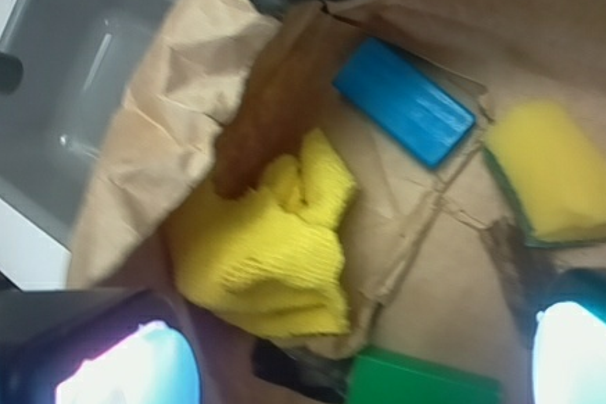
How wide is the blue block seen at (402, 102) where the fingers would close on it? 3.0 centimeters.
Can you tell me whether the grey sink seen at (68, 81) or the green block seen at (423, 400) is closer to the camera? The green block.
Estimate the physical length of the blue block seen at (402, 102) from the picture. 6.2 centimeters.
In three-dimensional space, how far apart are the wood chip seen at (516, 271) and the grey sink seen at (68, 81)? 37.3 centimeters.
From this vantage point, how far off is the yellow cloth seen at (271, 245)? 15.8 centimeters.
